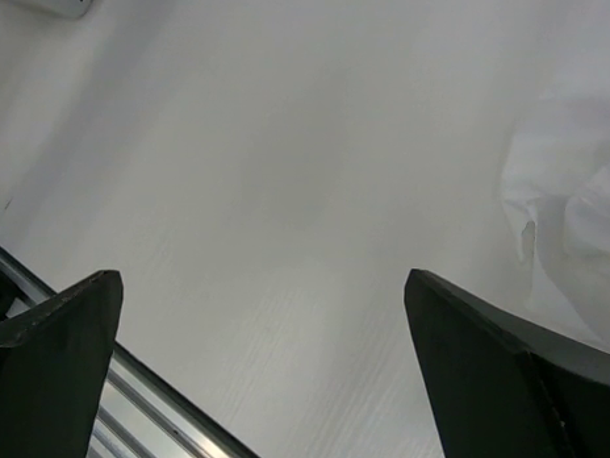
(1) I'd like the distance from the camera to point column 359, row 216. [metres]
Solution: 0.400 metres or so.
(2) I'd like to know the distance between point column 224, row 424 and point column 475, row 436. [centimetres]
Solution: Roughly 32.0 centimetres.
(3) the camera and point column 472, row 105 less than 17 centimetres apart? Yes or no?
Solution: No.
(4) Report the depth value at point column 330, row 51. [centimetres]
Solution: That's 44.5 centimetres.
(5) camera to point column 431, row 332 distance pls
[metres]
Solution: It's roughly 0.131 metres from the lens.
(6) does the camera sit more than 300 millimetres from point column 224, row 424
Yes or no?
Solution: Yes.
